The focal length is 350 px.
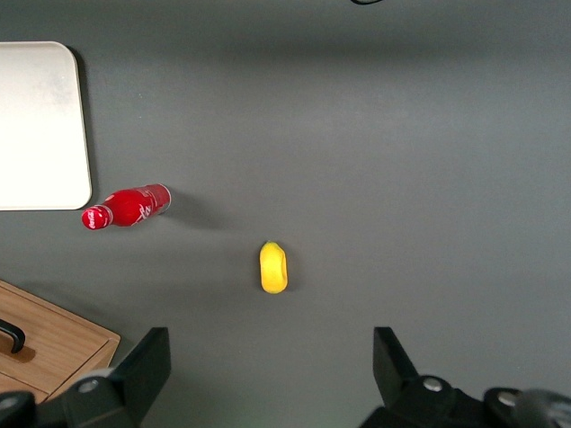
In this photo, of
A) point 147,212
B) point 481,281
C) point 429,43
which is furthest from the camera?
point 481,281

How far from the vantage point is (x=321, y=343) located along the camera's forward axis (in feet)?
2.066

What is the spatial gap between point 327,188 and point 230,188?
163 mm

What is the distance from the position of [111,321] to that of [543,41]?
0.867 metres

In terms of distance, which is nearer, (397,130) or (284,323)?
(397,130)

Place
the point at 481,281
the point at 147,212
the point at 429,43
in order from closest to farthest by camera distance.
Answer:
the point at 147,212, the point at 429,43, the point at 481,281

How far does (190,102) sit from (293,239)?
283 millimetres

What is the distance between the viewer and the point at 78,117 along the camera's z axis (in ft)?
1.870

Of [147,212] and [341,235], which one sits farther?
[341,235]

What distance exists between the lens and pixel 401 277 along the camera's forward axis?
23.80 inches

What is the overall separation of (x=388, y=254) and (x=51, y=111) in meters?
0.612

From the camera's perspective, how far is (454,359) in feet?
2.067

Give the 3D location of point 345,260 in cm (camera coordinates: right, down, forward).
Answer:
(10.5, 8.1, 60.1)

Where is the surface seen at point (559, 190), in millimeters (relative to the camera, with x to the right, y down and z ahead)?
(461, -40, 572)

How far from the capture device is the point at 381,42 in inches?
21.24

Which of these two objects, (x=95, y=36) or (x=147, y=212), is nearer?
(x=147, y=212)

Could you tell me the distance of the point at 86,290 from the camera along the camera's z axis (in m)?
0.624

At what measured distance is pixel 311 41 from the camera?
542mm

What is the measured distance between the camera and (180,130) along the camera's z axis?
0.570 m

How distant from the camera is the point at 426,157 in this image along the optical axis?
56.8cm

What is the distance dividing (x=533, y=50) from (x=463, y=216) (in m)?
0.279

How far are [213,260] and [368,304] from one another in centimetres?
28.5

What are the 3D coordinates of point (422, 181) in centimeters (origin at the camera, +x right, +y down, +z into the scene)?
(22.8, -5.5, 57.5)
